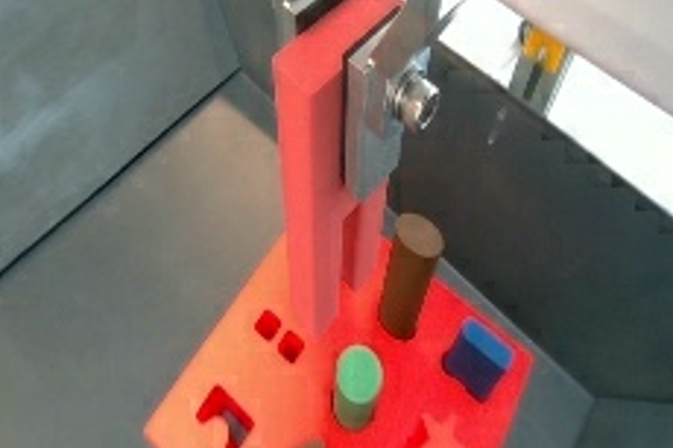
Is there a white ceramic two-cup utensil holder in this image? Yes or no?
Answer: no
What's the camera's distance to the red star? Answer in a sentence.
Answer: It's roughly 0.306m from the lens.
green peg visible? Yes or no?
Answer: yes
